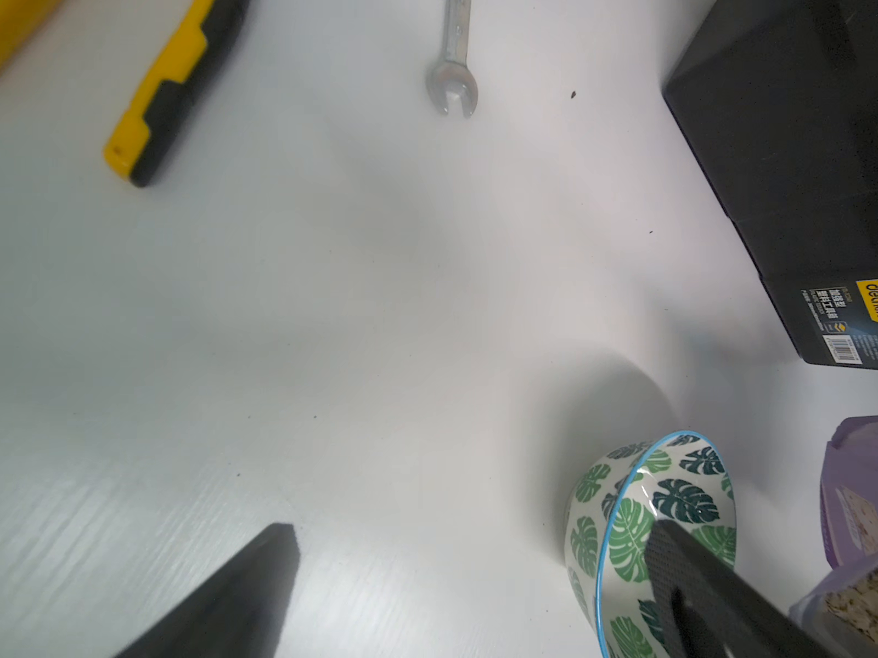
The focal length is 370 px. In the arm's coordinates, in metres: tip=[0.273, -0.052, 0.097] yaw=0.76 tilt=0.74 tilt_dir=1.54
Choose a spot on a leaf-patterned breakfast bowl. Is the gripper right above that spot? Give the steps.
Leaf-patterned breakfast bowl: pixel (652, 481)
Going straight down, the gripper lands at: (369, 452)
Error right in the picture: about 0.176 m
Error up in the picture: about -0.039 m
Picture right, in the arm's axes = (cos(yaw), sin(yaw)) = (cos(0.76), sin(0.76)) = (0.725, 0.689)
Picture up, in the arm's axes = (-sin(yaw), cos(yaw)) = (-0.689, 0.725)
Move = error right * picture right + error up * picture up = 0.176 * (0.725, 0.689) + (-0.039) * (-0.689, 0.725) = (0.154, 0.093) m
New position = tip + move = (0.273, -0.052) + (0.154, 0.093) = (0.427, 0.041) m
Distance to move = sqrt(0.154^2 + 0.093^2) = 0.180 m
Lined up (within 0.02 m)? 0.180 >= 0.02, so no
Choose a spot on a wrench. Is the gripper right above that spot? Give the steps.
Wrench: pixel (450, 76)
Going straight down, the gripper lands at: (369, 452)
Error right in the picture: about 0.039 m
Error up in the picture: about 0.171 m
Picture right, in the arm's axes = (cos(yaw), sin(yaw)) = (cos(0.76), sin(0.76)) = (0.725, 0.689)
Picture up, in the arm's axes = (-sin(yaw), cos(yaw)) = (-0.689, 0.725)
Move = error right * picture right + error up * picture up = 0.039 * (0.725, 0.689) + 0.171 * (-0.689, 0.725) = (-0.090, 0.151) m
New position = tip + move = (0.273, -0.052) + (-0.090, 0.151) = (0.183, 0.099) m
Distance to move = sqrt((-0.090)^2 + 0.151^2) = 0.176 m
Lined up (within 0.02 m)? 0.176 >= 0.02, so no
